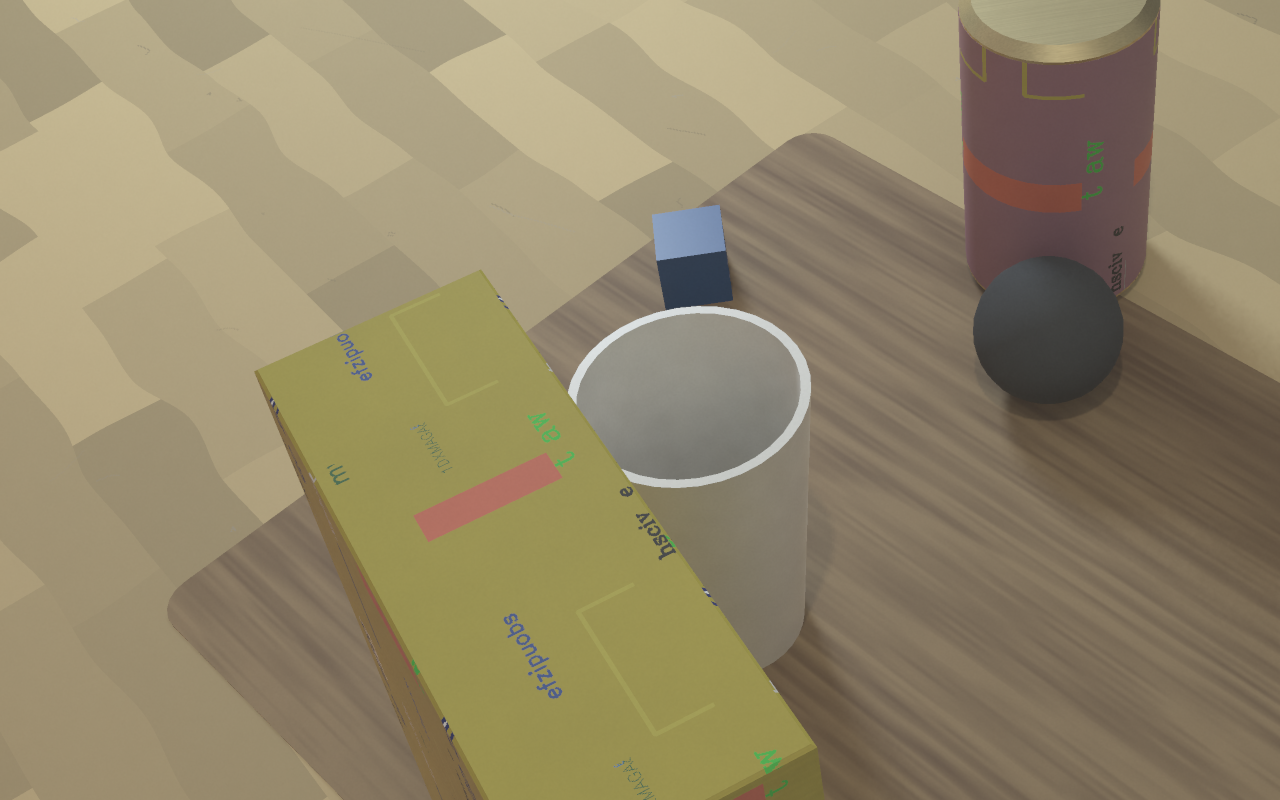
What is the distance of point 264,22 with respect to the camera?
923 millimetres

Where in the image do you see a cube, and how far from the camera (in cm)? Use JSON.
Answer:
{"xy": [692, 257], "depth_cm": 73.3}

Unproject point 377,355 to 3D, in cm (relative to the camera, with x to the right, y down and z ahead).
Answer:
(-5.9, -1.0, 44.1)

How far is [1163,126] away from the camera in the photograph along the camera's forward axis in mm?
783

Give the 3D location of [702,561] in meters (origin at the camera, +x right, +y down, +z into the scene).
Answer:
(0.018, 0.047, 0.578)

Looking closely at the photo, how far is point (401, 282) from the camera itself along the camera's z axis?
78.5 cm

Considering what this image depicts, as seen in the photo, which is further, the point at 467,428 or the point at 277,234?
the point at 277,234

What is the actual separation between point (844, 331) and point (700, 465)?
0.120 m

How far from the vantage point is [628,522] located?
39.7cm

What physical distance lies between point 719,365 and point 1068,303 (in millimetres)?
131

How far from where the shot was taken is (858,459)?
0.687 m

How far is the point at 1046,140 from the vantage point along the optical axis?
2.159ft

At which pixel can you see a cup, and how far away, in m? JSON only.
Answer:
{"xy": [708, 423], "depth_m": 0.624}

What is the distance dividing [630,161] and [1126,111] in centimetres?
23.1

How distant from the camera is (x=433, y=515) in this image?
40.6 centimetres

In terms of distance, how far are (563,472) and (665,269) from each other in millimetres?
335

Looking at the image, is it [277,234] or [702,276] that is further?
[277,234]

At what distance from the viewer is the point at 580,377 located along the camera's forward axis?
583 millimetres

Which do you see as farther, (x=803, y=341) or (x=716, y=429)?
(x=803, y=341)
